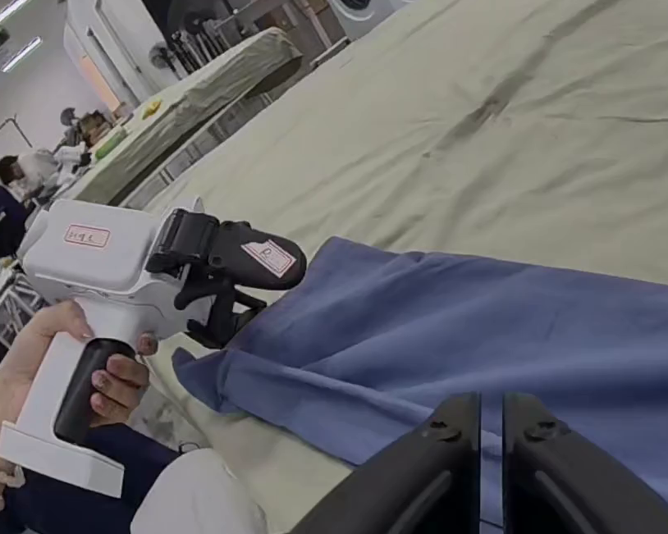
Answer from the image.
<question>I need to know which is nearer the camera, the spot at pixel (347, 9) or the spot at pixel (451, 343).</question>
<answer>spot at pixel (451, 343)</answer>
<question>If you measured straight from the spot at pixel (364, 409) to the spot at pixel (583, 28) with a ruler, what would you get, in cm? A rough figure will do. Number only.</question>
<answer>54</answer>
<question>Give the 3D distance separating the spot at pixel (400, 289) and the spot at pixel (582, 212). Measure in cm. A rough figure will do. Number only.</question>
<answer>13</answer>
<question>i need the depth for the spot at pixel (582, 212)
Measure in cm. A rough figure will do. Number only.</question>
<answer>28</answer>
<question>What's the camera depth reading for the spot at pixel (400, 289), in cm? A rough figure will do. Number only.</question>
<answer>30</answer>
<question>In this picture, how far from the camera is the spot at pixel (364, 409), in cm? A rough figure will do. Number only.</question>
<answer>27</answer>
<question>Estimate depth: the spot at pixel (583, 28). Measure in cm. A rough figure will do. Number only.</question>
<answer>49</answer>
